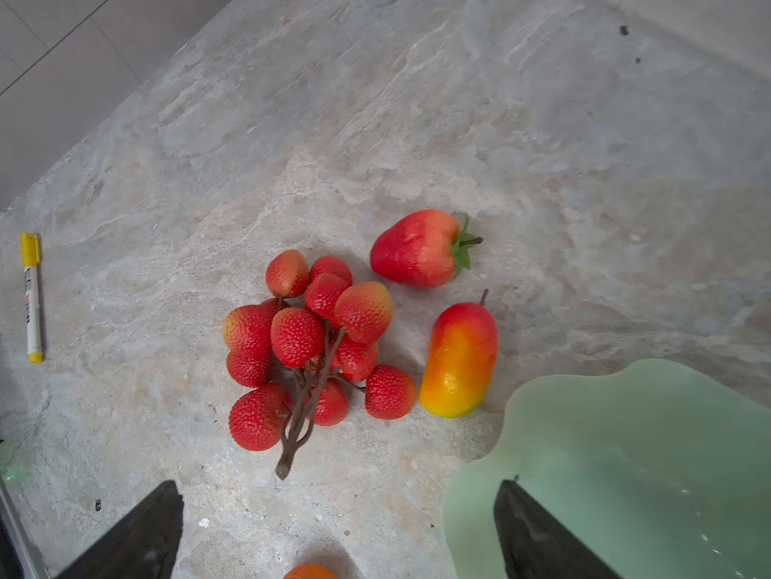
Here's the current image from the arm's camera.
> Moving sideways at a steady speed, the fruit bowl @ (674, 474) would exit the picture quickest by heading which way, right or left?
Right
> Would the test x > width / 2 evaluate to true for the fruit bowl @ (674, 474)?
Yes
